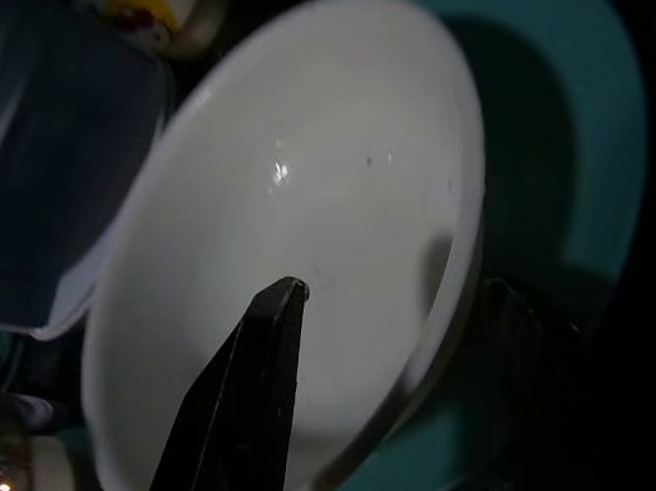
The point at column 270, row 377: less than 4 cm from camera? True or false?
false
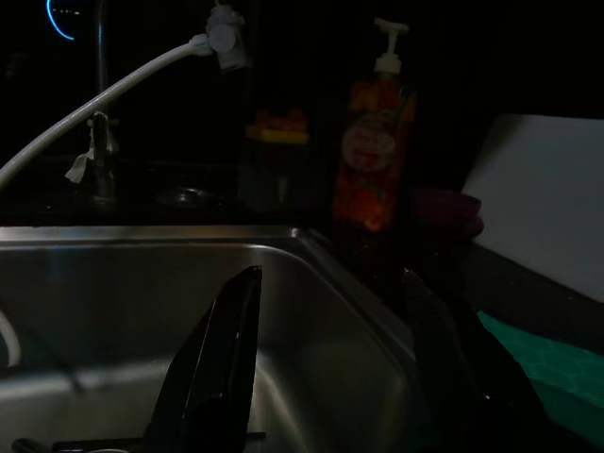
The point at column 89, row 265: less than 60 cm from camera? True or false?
true
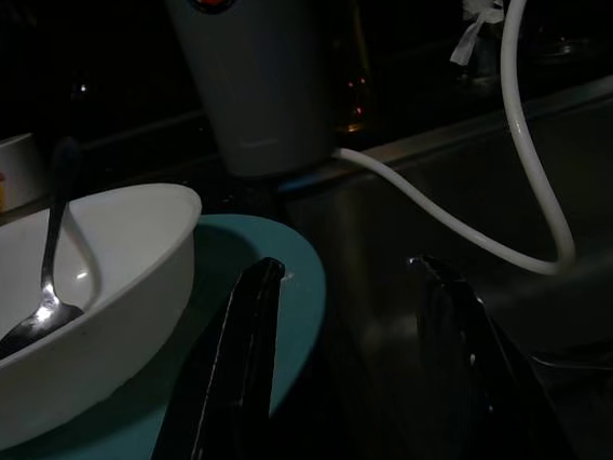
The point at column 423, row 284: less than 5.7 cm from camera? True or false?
false
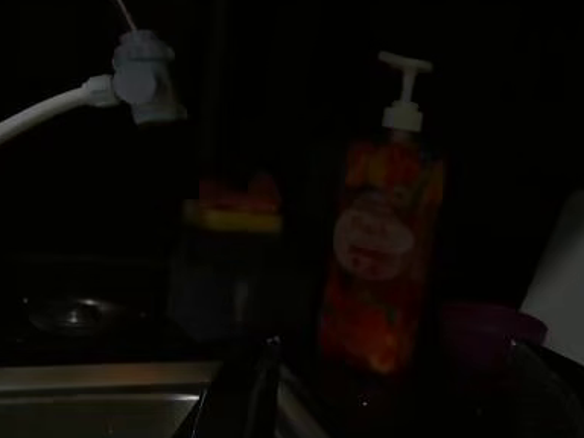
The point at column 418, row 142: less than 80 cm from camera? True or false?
true
